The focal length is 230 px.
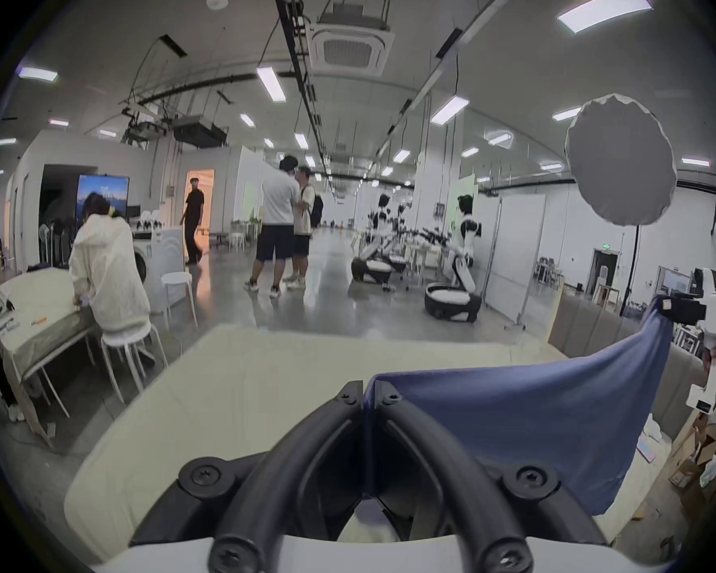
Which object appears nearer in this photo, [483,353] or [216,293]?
[483,353]

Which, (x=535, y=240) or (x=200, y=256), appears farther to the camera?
(x=200, y=256)

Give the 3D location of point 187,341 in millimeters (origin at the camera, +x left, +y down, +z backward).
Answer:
(1419, 455, -1548)

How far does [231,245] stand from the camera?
19.728 feet

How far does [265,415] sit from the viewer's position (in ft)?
1.86

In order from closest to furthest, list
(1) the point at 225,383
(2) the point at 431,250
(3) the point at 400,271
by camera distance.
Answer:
1. (1) the point at 225,383
2. (2) the point at 431,250
3. (3) the point at 400,271

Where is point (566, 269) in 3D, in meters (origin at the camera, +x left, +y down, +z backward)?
(-8.694, -0.687, -6.955)

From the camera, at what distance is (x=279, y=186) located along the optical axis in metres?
2.41

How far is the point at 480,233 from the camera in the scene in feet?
8.27

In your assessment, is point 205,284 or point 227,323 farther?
point 205,284

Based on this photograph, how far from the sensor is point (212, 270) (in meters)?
3.77

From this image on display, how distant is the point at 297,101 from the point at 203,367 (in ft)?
25.39

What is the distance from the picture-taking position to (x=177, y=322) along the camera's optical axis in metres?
1.78

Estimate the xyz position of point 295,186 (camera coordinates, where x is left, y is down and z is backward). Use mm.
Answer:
(758, -1194, -2528)

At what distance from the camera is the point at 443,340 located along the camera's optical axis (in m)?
2.20

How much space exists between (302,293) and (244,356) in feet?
7.83

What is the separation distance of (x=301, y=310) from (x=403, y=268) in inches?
125.04

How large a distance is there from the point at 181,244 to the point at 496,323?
160.64 inches

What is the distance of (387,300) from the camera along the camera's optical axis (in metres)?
3.26

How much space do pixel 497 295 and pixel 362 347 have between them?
9.911 feet

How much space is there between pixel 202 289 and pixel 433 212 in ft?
18.67

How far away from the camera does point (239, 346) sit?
888mm

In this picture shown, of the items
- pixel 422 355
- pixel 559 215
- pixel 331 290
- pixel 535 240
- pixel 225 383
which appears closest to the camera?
pixel 225 383
